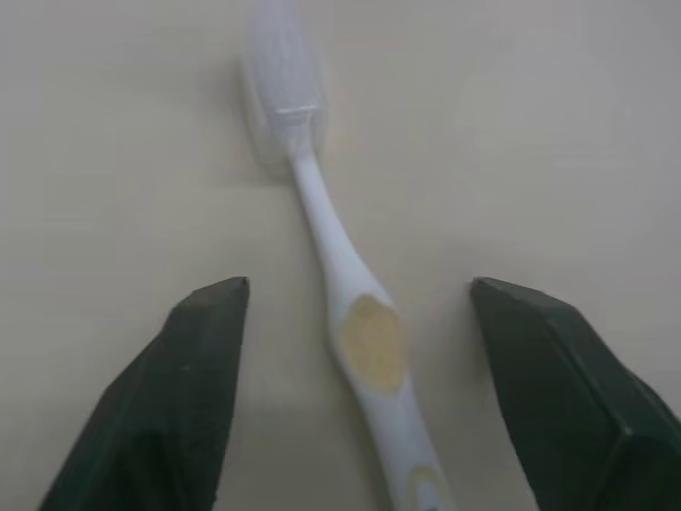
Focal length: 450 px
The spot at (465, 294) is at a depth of 98 mm.
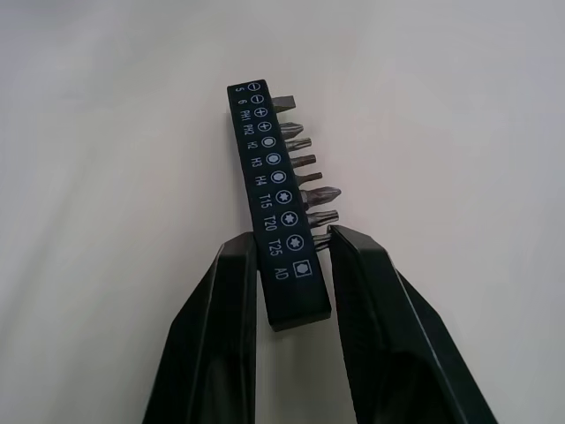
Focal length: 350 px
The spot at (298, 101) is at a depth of 145 mm.
